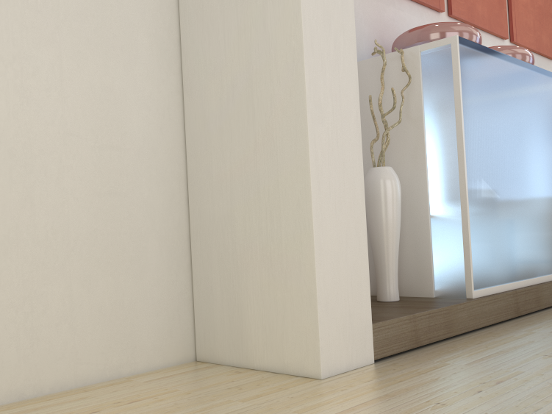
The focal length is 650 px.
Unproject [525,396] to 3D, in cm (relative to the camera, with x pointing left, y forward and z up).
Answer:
(-79, 209, -60)

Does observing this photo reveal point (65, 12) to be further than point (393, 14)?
No

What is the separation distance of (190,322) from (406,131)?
5.46ft

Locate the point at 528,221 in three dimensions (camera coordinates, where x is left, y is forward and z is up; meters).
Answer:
(-1.54, 4.06, -0.09)

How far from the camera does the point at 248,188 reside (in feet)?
8.85

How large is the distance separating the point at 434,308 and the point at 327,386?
0.99m

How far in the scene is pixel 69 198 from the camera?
251cm

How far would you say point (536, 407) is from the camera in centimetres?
196

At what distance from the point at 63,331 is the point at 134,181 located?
0.69m

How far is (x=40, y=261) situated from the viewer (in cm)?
241

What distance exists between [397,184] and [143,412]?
6.39 ft

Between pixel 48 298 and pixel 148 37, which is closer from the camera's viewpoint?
pixel 48 298

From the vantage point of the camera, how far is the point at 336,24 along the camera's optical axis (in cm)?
266

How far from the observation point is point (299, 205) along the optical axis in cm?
251

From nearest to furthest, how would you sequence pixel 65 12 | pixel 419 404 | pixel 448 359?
1. pixel 419 404
2. pixel 65 12
3. pixel 448 359

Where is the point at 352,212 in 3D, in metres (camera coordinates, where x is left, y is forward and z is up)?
(-0.31, 2.66, -0.02)

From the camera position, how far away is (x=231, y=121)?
9.06 ft

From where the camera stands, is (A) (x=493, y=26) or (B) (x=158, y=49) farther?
(A) (x=493, y=26)

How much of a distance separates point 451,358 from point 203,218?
121 cm

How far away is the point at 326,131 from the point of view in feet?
8.42

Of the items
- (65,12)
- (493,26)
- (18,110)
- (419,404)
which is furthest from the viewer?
(493,26)

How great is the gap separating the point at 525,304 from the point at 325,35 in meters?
2.19

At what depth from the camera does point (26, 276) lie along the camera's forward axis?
2.36 meters
